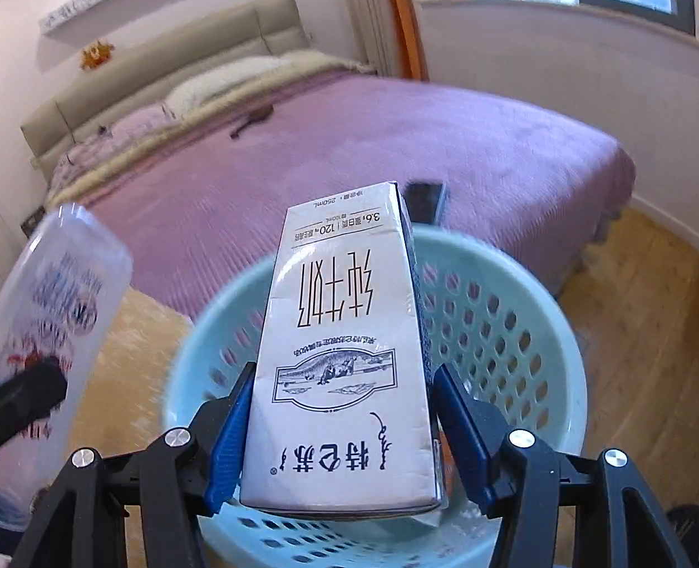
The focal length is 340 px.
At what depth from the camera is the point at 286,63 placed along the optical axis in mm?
1484

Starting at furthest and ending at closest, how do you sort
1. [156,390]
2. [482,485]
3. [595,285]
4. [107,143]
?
[107,143], [595,285], [156,390], [482,485]

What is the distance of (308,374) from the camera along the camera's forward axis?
0.10m

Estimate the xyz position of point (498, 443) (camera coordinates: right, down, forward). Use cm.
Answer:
(3.8, 4.0, 7.4)

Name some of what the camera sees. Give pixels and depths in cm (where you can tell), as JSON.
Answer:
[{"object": "bottle", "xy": [42, 327]}, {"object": "stiff paper milk carton", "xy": [348, 355], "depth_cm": 10.4}, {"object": "perforated pale-green plastic basket", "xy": [531, 316], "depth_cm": 21.0}]

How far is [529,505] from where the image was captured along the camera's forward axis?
5.4 centimetres

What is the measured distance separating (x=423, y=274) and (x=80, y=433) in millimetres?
307

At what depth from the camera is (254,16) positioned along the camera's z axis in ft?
5.31

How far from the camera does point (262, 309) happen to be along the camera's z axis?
285mm

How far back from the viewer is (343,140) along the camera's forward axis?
35.50 inches

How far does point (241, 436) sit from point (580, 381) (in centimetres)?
17.8

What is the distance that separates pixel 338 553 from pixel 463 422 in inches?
7.21

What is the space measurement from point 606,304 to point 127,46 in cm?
276.7

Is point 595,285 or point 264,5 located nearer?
point 595,285

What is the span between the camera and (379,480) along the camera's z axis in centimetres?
7.7

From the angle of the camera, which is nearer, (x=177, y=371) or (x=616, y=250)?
(x=177, y=371)

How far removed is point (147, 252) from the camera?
2.355ft

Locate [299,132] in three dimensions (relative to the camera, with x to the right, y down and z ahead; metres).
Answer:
(-0.163, -0.494, 1.038)
